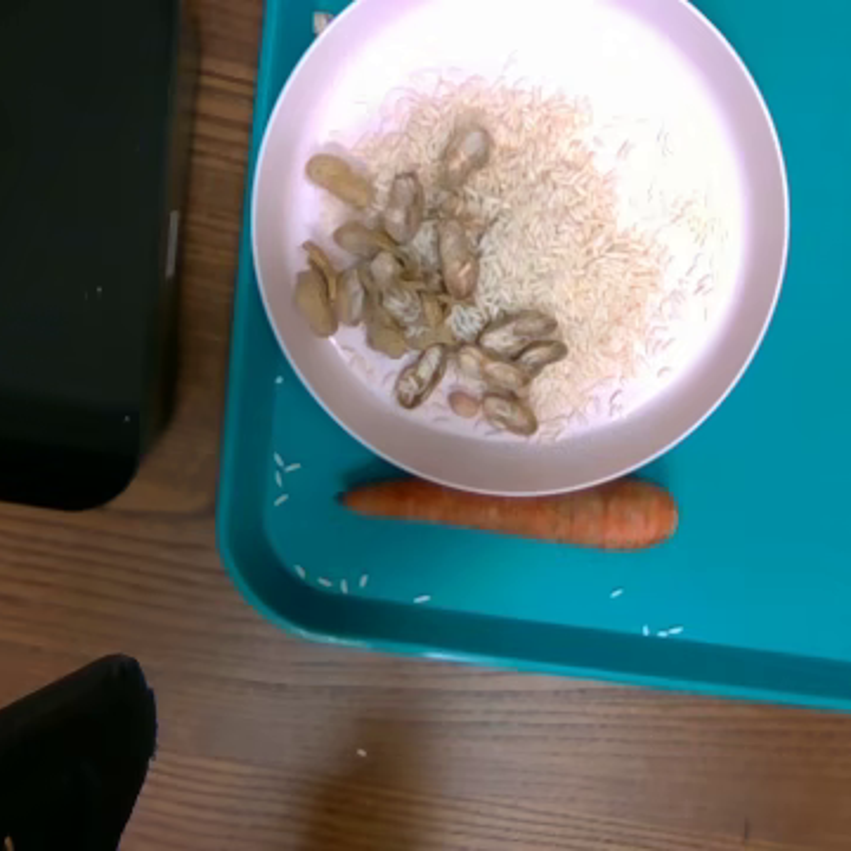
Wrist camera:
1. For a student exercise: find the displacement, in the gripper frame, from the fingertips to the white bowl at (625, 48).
1.5 inches right, 2.9 inches up, 8.9 inches forward
